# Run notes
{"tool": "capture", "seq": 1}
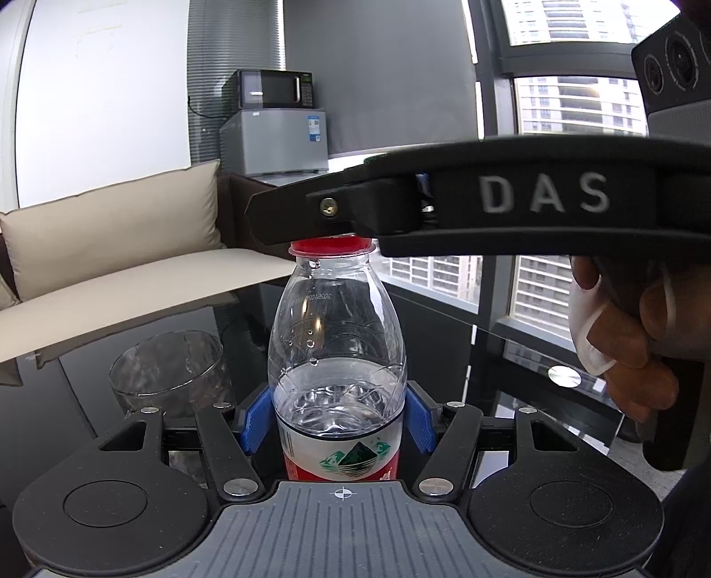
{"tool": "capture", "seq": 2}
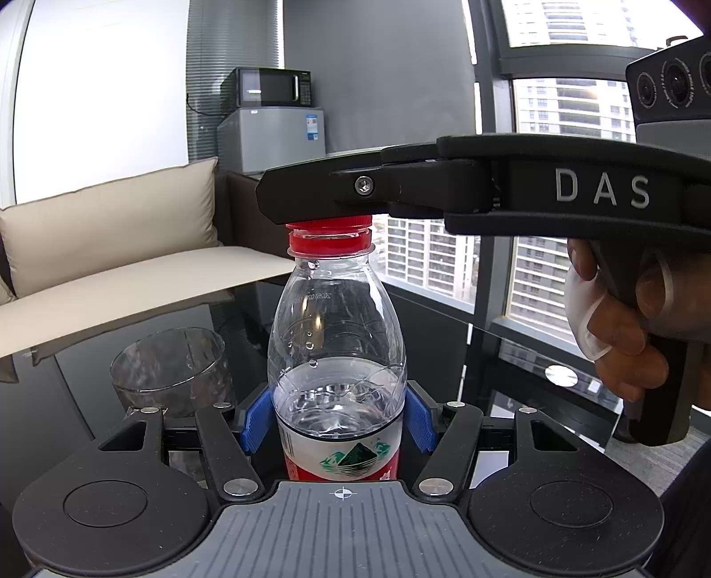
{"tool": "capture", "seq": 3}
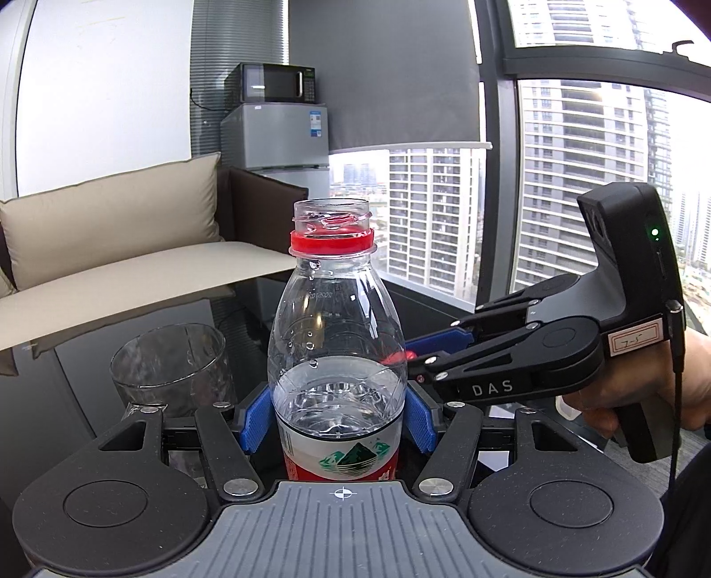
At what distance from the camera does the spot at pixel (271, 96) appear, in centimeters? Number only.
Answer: 150
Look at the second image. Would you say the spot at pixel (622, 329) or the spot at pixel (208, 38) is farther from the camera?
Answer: spot at pixel (208, 38)
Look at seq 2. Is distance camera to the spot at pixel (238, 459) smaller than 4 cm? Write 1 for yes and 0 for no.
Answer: 0
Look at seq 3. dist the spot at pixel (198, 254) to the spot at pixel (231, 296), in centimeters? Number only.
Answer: 58
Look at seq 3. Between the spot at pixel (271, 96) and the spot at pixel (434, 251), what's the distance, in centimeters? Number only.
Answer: 119
